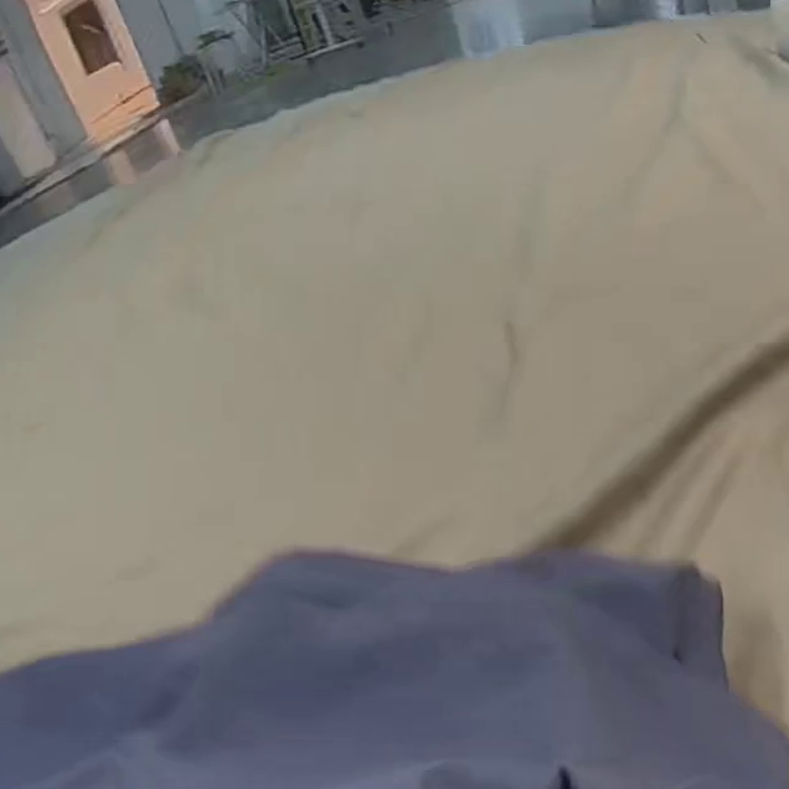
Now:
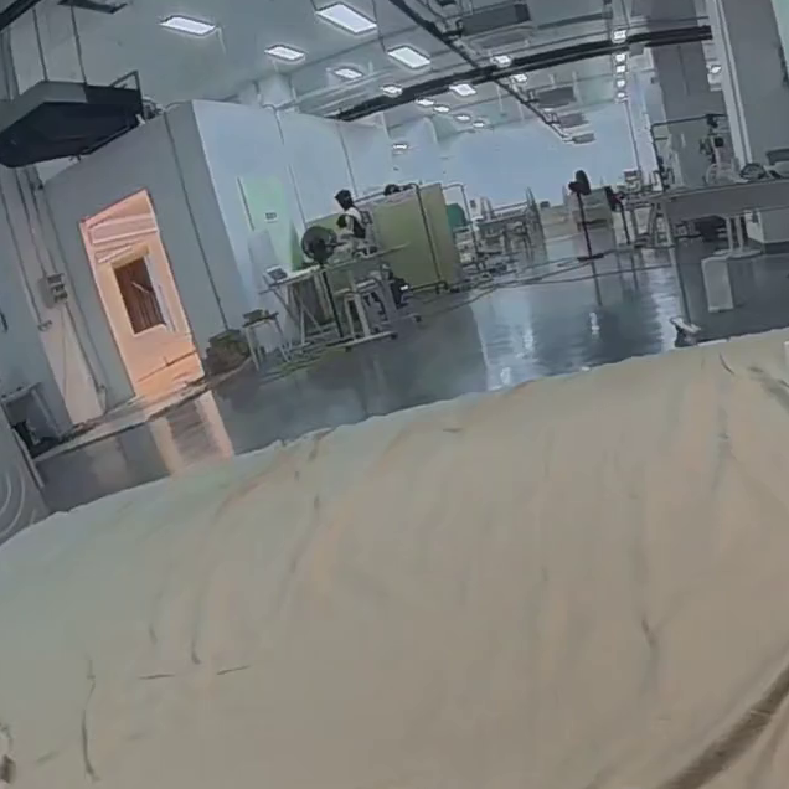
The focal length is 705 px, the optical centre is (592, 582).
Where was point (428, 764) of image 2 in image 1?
[187, 537]
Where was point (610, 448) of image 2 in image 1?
[533, 117]
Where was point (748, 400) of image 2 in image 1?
[719, 68]
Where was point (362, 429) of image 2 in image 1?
[266, 127]
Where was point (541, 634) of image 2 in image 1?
[371, 343]
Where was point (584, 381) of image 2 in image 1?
[523, 55]
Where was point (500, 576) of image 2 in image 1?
[347, 270]
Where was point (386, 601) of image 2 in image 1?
[211, 314]
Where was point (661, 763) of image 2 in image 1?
[498, 538]
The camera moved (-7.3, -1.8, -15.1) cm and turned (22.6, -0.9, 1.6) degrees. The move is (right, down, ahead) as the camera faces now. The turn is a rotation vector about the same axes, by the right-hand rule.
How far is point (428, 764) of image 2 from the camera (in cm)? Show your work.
Same point in image 1: (187, 537)
Lens distortion: too large to triangulate
Estimated depth ≈ 41.9 cm
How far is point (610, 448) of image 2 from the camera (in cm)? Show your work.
Same point in image 1: (533, 117)
Lens distortion: too large to triangulate
Estimated depth ≈ 81.2 cm
